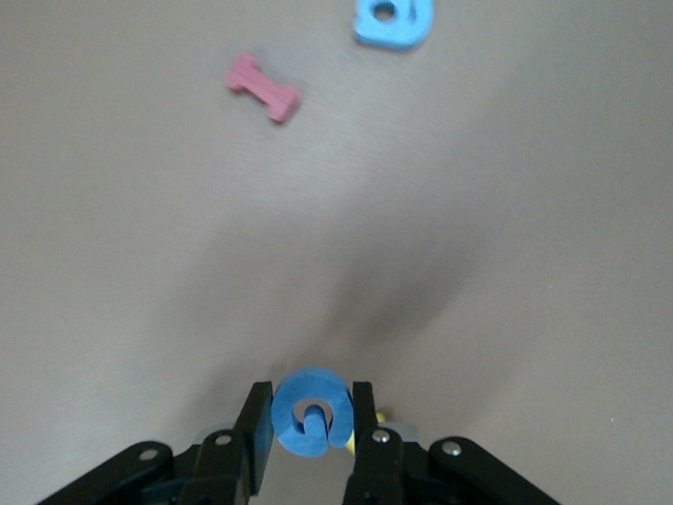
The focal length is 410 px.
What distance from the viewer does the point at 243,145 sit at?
0.613 ft

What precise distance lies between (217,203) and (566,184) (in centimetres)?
16.5

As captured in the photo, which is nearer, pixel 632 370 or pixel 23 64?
pixel 23 64

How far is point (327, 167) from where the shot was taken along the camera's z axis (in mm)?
189

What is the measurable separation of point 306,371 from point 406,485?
0.06 metres

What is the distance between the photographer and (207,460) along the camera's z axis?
0.10 meters

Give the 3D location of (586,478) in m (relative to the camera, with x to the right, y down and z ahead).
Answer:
(0.128, 0.115, 0.208)

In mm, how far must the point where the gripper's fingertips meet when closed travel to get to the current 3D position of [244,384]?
49

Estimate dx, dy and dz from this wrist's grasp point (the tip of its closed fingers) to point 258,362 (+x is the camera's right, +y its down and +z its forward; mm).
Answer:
(-28, -7, 34)

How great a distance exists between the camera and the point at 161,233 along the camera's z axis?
0.19 meters

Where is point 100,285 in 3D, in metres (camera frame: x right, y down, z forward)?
(-0.113, 0.015, 0.191)

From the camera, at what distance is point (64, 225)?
7.41 inches

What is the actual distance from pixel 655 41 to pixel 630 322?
0.13 meters

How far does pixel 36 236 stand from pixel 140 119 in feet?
0.24

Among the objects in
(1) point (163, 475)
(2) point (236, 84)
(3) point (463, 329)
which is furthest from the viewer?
(3) point (463, 329)

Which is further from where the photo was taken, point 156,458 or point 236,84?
point 236,84

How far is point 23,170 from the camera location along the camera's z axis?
0.18 meters

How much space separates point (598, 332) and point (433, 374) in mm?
85

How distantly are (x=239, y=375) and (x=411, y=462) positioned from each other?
110 millimetres

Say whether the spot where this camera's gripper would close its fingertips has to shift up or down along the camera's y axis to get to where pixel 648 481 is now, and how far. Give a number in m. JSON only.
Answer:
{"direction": "down", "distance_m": 0.057}

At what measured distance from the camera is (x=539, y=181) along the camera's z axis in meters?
0.19

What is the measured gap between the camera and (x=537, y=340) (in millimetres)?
200

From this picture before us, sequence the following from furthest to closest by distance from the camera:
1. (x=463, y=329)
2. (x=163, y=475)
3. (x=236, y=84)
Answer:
1. (x=463, y=329)
2. (x=236, y=84)
3. (x=163, y=475)

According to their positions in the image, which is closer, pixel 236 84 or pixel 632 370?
pixel 236 84

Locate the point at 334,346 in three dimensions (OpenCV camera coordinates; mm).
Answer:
(-2, 45, 198)

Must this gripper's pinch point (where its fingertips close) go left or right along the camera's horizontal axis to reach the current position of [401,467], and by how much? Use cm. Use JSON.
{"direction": "right", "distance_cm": 2.6}

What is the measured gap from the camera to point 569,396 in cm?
20.3
